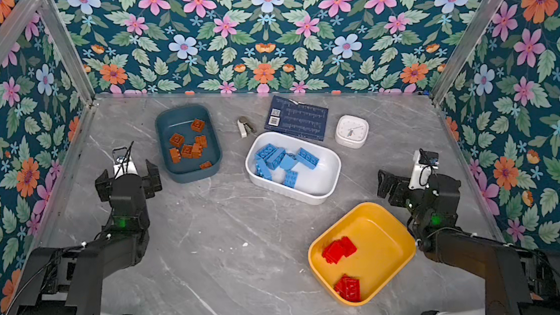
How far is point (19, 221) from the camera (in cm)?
91.8
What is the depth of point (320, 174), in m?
1.027
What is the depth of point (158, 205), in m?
0.969
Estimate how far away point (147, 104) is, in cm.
120.6
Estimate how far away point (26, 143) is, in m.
0.940
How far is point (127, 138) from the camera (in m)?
1.116
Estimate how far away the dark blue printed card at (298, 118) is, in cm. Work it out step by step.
Endpoints: (268, 111), (327, 124)
True size ≈ 18.7 cm
Size in pixels = sqrt((327 - 268)^2 + (124 - 111)^2) = 60 px
Focal length ≈ 370 px
Depth = focal length * true size / size in pixels = 370 * 18.7 / 60 = 115.3 cm
